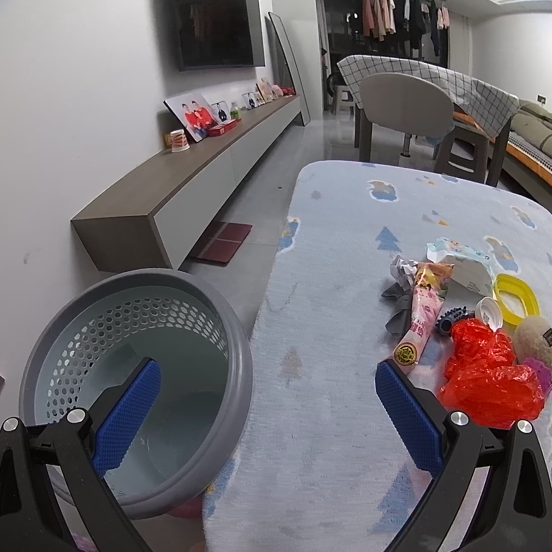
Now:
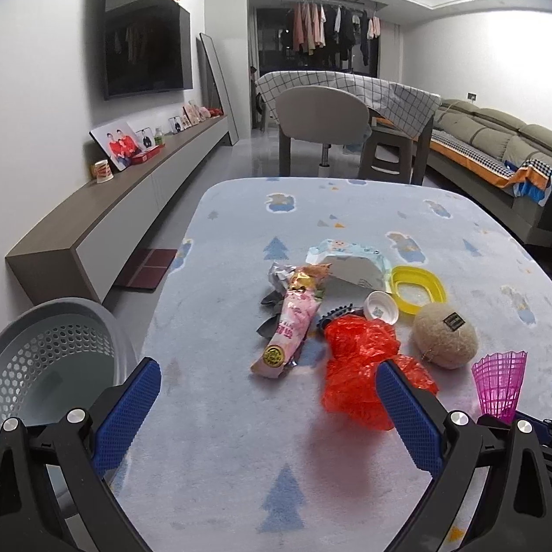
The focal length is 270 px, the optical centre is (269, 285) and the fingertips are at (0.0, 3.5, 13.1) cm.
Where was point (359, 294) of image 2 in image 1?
[469, 297]
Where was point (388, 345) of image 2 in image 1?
[510, 352]
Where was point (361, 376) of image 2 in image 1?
[491, 376]
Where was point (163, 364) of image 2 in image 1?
[280, 353]
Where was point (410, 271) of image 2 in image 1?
[509, 280]
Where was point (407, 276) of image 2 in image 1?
[506, 284]
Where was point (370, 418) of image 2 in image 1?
[484, 418]
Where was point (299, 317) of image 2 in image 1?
[428, 315]
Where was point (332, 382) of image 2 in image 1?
[456, 378]
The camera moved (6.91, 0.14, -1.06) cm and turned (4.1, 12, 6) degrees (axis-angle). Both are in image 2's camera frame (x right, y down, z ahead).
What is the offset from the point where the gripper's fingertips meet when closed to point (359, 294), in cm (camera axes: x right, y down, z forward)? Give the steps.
Match in image 1: (469, 297)
Lens distortion: too large to triangulate
Depth ≈ 29.9 cm
Right of the camera ≈ 10.5 cm
Down from the camera ≈ 1.0 cm
From the fingertips = (right, down, depth) - fingertips = (10.5, 1.0, 29.9) - (0.0, 3.5, 13.1) = (10.5, -2.5, 16.8) cm
Between the fingers? no
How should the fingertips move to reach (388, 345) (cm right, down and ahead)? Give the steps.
Match in image 1: (510, 352)
Lens distortion: too large to triangulate
Depth ≈ 17.7 cm
Right of the camera ≈ 8.6 cm
Down from the camera ≈ 4.3 cm
From the fingertips = (right, down, depth) - fingertips = (8.6, 4.3, 17.7) - (0.0, 3.5, 13.1) = (8.6, 0.8, 4.6) cm
Between the fingers? no
